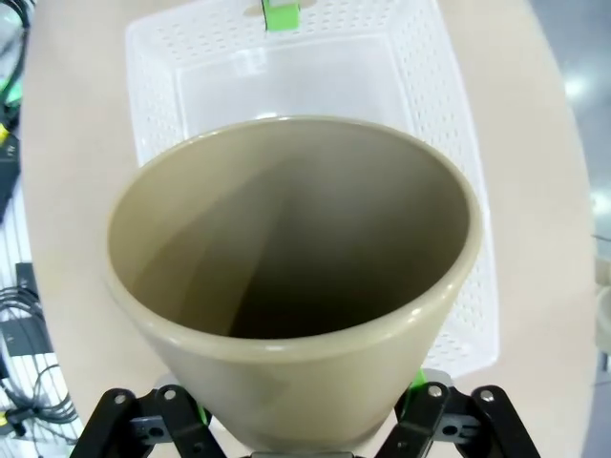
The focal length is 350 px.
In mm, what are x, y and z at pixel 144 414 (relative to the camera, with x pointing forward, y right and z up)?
(92, -52, -56)

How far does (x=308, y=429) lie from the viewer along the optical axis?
7.8cm

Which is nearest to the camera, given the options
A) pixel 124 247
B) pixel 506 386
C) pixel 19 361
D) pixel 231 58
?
pixel 124 247

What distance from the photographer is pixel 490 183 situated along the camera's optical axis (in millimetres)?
291

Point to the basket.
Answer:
(162, 76)

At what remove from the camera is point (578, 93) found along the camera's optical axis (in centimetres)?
29.3

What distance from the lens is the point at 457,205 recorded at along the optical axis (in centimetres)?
8.4

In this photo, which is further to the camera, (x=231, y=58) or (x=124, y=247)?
(x=231, y=58)

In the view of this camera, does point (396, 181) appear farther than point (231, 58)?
No

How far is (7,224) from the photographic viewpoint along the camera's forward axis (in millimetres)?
404

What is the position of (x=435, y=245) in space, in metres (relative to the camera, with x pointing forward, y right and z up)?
(0.098, 0.039, -0.002)

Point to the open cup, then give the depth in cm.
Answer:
(286, 239), 13.9 cm

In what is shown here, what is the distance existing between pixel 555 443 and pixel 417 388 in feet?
1.38

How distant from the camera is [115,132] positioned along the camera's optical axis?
27.2 cm

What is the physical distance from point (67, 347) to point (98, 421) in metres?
0.27

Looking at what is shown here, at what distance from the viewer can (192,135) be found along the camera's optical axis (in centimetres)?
27.7

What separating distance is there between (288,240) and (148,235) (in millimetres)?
59

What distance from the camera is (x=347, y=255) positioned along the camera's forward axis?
0.14 meters

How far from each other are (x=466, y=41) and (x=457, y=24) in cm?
2.2
